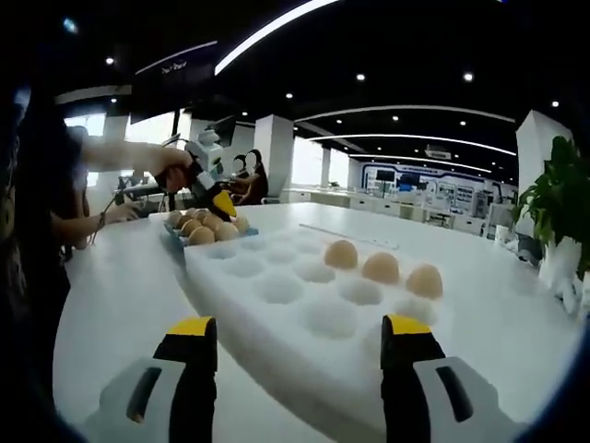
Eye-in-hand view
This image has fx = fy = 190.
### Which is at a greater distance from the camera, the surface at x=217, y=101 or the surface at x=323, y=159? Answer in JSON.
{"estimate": "surface at x=323, y=159"}

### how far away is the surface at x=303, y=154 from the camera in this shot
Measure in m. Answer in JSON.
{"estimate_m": 5.78}

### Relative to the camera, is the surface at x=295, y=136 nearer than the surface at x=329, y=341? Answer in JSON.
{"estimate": false}

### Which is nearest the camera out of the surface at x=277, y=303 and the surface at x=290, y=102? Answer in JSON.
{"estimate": "surface at x=277, y=303"}

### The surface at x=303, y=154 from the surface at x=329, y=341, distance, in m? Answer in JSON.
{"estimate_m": 6.16}

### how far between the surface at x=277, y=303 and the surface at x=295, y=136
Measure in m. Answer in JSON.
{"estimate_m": 6.22}

